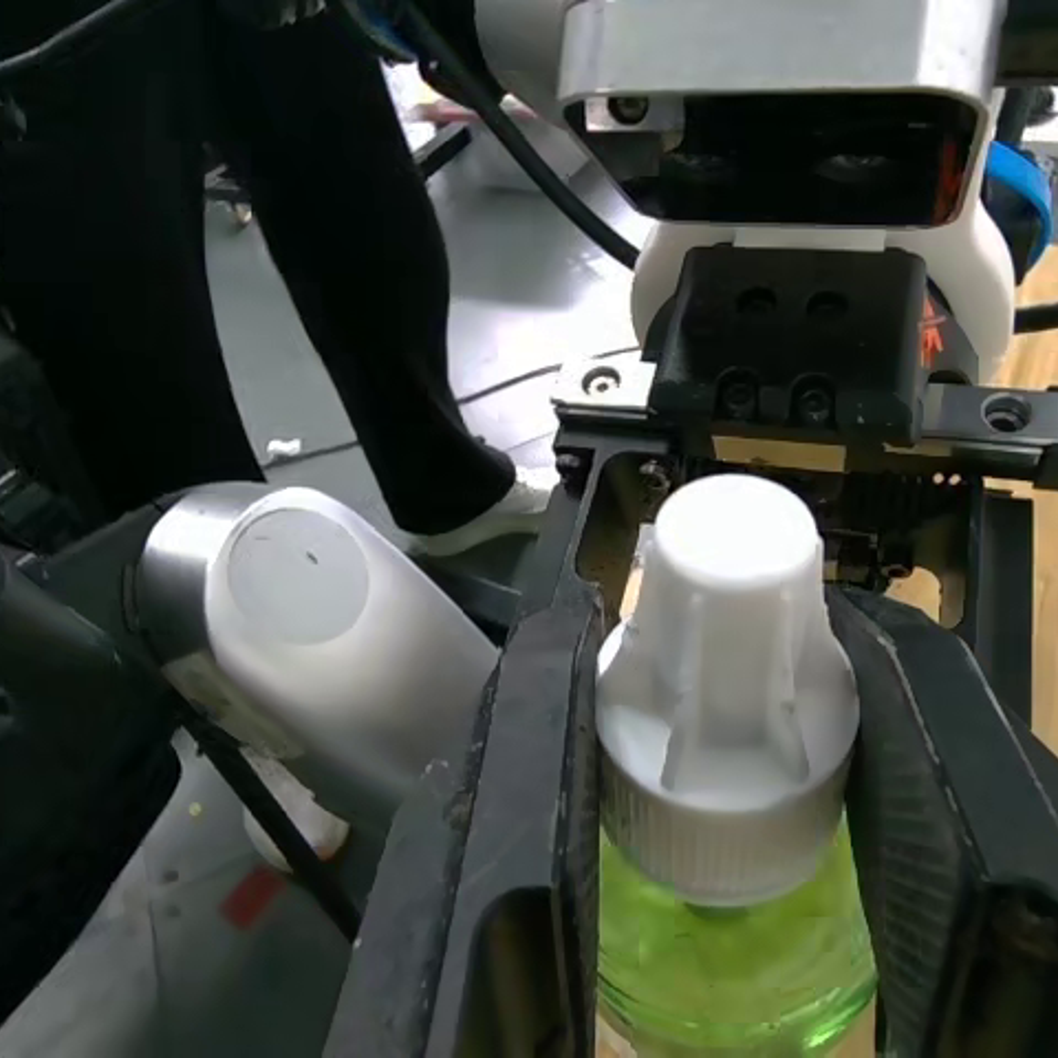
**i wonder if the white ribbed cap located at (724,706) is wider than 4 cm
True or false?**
false

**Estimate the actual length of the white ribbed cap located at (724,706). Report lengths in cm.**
4 cm

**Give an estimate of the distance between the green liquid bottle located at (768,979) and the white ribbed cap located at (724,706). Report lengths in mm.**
43 mm

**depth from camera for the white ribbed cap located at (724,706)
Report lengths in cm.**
8 cm

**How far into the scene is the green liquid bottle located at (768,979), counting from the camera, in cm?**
10 cm

